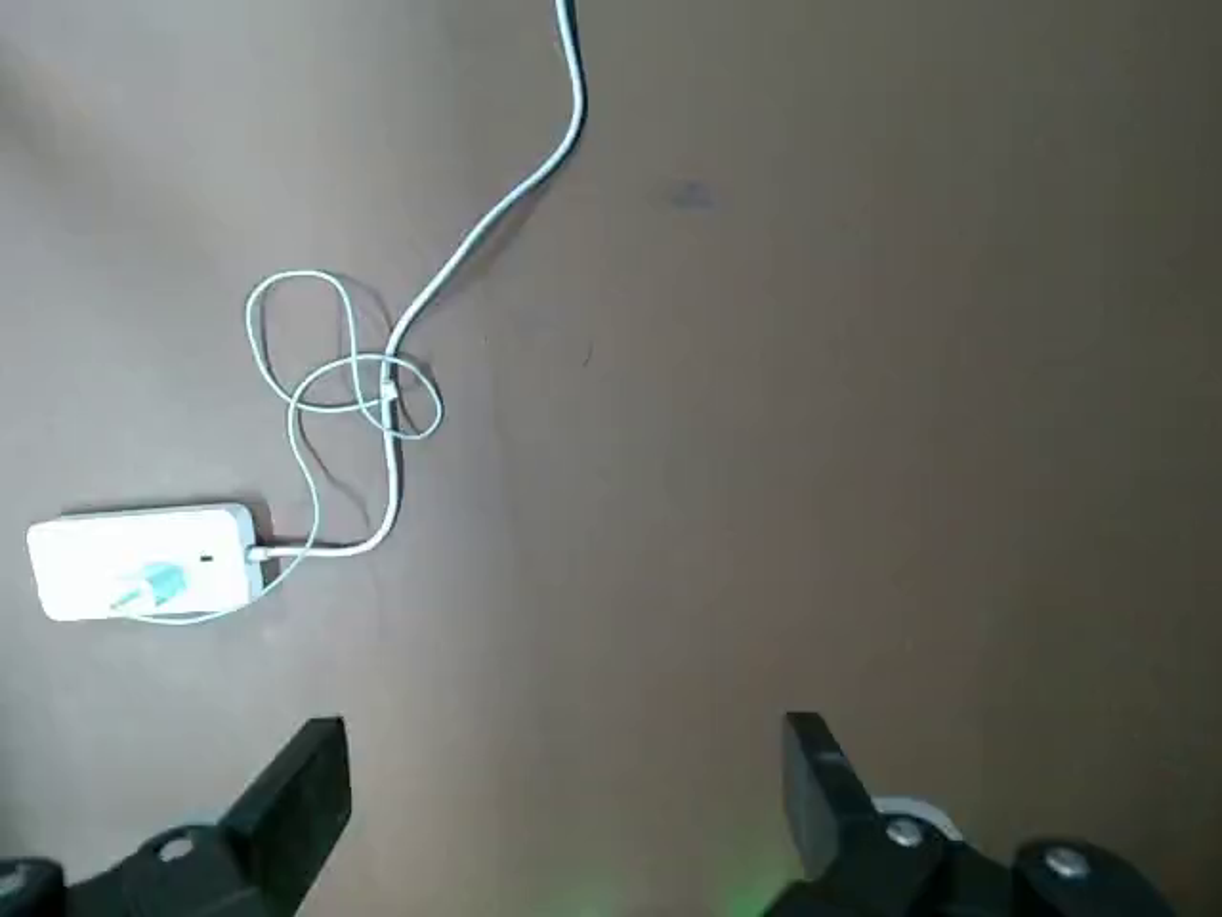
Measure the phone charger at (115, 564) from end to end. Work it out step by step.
Real span ≈ 18.6 cm
Endpoints: (35, 571), (246, 555)
Span in the image = √((246 − 35)² + (571 − 555)²) = 212 px
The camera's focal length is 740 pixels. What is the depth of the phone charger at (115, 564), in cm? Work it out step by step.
Depth = focal length × real span ÷ span in the image = 740 × 18.6 ÷ 212 = 64.9 cm
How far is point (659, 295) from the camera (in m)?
0.602
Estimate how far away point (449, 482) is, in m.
0.633
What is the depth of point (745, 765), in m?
0.675
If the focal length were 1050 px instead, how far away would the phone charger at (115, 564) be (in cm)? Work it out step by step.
Depth = focal length × real span ÷ span in the image = 1050 × 18.6 ÷ 212 = 92.1 cm
